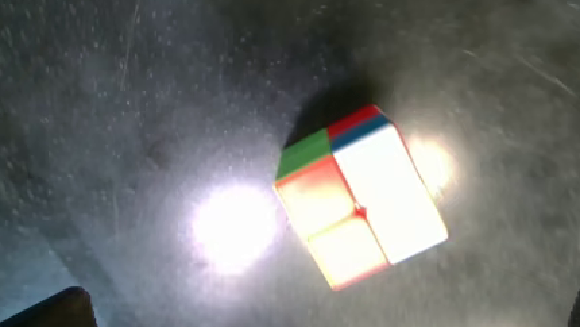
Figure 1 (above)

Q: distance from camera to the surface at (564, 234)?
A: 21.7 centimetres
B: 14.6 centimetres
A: A
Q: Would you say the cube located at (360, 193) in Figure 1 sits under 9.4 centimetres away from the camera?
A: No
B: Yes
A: A
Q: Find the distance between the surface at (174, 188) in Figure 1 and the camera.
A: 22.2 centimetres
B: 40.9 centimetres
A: A
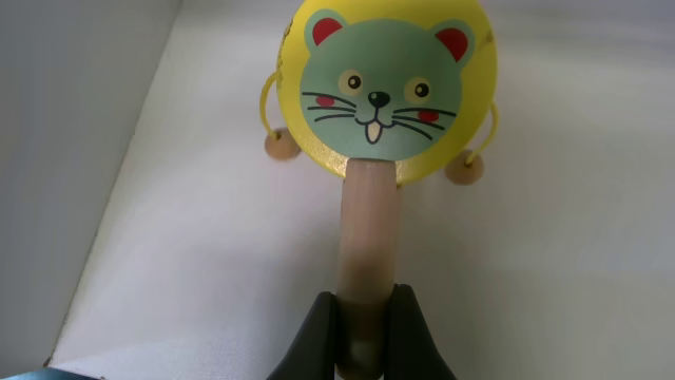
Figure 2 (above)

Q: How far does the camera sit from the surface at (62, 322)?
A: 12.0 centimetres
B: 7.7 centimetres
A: A
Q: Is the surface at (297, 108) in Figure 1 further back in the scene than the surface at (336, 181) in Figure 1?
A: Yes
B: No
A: A
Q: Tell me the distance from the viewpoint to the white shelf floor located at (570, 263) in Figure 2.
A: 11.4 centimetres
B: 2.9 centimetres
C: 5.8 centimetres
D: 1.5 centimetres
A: A
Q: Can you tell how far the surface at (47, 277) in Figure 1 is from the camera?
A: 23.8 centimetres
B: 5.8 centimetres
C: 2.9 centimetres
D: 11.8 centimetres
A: A
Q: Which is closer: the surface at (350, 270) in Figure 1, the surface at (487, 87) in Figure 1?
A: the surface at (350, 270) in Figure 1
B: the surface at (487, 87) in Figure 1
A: A
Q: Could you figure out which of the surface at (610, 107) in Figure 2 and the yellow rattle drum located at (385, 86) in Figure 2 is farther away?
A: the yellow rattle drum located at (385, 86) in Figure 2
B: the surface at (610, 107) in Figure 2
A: B
